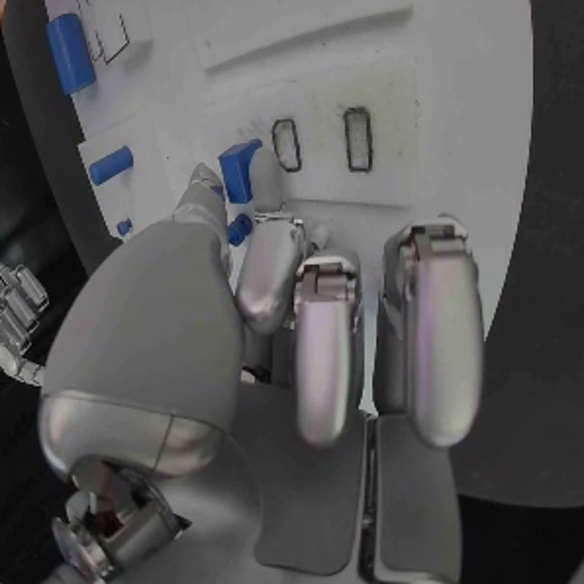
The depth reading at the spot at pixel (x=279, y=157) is 13 centimetres.
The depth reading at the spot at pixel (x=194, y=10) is 10 centimetres.
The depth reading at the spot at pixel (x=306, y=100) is 11 centimetres.
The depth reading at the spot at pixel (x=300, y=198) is 15 centimetres.
